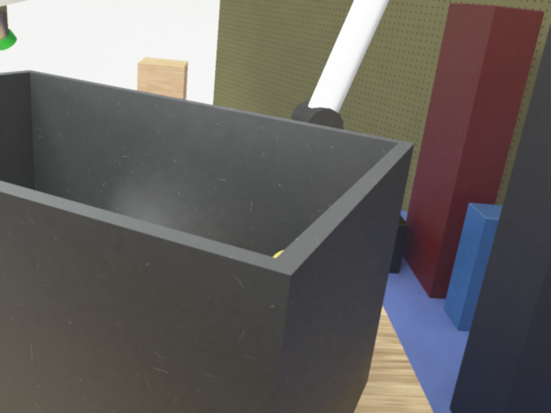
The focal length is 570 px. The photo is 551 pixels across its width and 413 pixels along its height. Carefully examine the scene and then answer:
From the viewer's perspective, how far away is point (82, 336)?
0.256 metres

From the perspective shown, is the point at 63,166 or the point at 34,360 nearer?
the point at 34,360

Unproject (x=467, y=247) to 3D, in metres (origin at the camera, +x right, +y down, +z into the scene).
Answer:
(0.813, 0.174, 2.401)

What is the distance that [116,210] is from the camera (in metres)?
0.553

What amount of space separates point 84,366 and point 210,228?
0.262m

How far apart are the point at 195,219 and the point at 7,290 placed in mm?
259

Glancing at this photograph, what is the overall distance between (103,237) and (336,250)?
0.343 ft

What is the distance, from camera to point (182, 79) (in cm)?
285.9

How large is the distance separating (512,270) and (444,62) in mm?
1418

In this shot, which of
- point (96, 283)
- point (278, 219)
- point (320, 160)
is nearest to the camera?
point (96, 283)

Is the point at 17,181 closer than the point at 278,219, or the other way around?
the point at 278,219

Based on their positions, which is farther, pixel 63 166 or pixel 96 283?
pixel 63 166

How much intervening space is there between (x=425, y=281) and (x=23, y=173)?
242.0 centimetres

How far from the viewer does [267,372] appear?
0.221 m

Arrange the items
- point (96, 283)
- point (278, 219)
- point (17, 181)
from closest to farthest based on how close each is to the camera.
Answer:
point (96, 283)
point (278, 219)
point (17, 181)

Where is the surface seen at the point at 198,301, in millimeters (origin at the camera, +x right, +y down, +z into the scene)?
(-30, 37, 224)

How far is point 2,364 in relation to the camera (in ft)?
0.935

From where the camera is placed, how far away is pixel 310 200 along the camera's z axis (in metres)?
0.469

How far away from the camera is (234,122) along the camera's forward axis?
0.476m

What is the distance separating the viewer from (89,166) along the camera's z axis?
1.805ft

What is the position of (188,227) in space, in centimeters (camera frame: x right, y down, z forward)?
(-8.1, 1.9, 52.5)

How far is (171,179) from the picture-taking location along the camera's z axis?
0.517m

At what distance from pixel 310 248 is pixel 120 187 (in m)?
0.356
